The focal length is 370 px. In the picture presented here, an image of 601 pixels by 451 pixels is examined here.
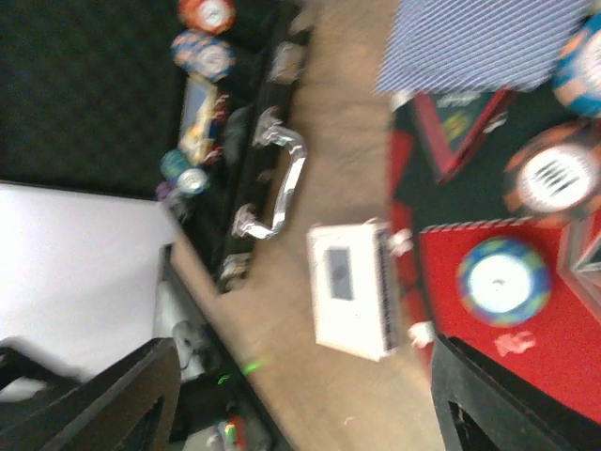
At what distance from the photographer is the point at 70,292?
60.6 cm

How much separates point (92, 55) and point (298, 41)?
281 millimetres

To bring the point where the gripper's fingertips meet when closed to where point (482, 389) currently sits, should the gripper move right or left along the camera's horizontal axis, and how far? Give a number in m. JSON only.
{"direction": "right", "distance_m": 0.032}

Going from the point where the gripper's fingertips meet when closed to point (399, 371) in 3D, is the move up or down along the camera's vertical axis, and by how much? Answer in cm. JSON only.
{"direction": "down", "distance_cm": 6.7}

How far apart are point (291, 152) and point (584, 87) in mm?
217

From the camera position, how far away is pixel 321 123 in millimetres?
298

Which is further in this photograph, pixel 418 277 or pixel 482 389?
pixel 418 277

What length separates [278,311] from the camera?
37.2cm

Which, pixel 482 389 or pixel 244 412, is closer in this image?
pixel 482 389

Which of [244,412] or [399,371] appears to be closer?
[399,371]

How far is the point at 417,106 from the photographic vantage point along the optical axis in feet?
0.720

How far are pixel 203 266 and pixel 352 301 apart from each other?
0.774 feet

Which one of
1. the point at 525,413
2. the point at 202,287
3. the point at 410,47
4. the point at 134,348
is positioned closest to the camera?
the point at 525,413

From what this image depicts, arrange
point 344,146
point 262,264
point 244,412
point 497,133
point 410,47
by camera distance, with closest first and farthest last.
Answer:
1. point 497,133
2. point 410,47
3. point 344,146
4. point 262,264
5. point 244,412

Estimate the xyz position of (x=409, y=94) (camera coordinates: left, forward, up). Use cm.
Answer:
(-6.9, 22.7, 8.1)

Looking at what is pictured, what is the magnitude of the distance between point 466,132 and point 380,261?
95mm

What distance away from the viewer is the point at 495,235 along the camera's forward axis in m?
0.192

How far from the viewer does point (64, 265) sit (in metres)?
0.579

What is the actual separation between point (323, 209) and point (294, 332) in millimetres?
127

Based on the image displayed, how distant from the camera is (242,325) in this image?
438 mm

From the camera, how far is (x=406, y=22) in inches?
8.70

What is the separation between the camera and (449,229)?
21.3 centimetres

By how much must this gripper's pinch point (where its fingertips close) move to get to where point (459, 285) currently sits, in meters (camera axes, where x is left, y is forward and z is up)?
(-0.085, 0.101, 0.002)

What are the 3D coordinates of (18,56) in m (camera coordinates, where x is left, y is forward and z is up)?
(0.314, 0.407, 0.189)

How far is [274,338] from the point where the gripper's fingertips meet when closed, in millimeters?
301

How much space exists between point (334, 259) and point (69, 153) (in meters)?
0.405

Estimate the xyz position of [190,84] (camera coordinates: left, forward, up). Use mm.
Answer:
(132, 442, 171)
